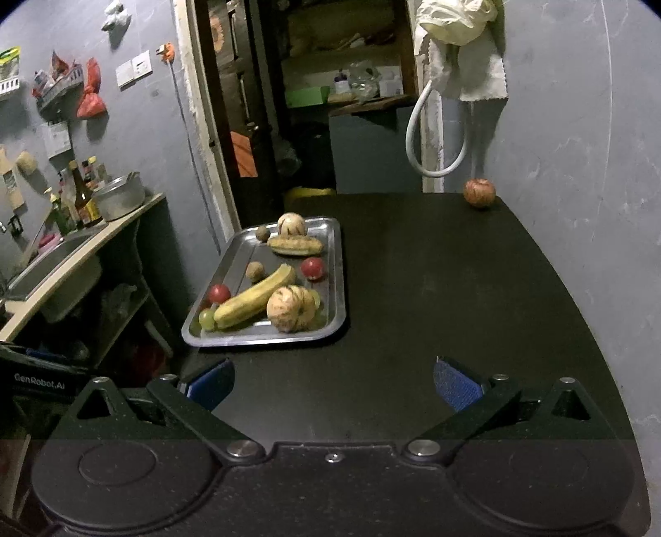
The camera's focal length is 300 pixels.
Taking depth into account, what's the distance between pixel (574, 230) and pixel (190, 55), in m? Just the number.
1.124

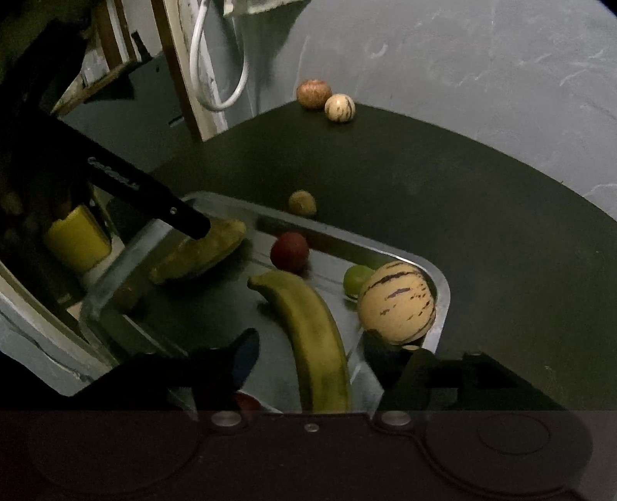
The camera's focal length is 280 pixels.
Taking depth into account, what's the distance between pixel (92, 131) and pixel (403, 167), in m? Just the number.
1.003

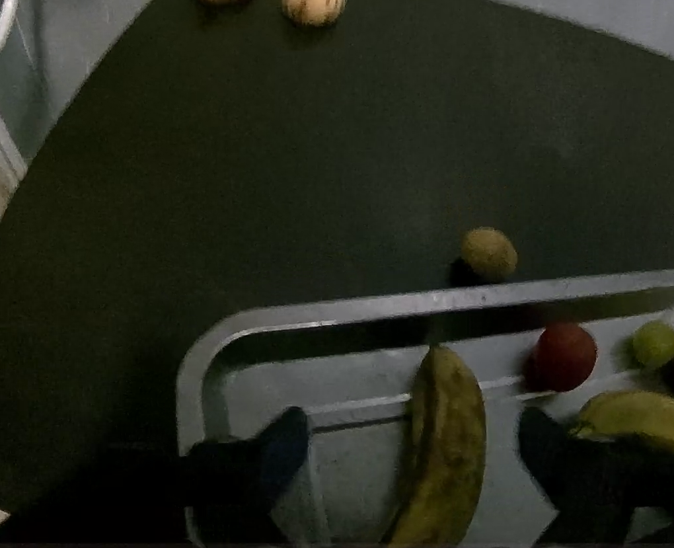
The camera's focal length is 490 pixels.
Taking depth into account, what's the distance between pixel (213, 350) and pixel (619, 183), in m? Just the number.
0.267

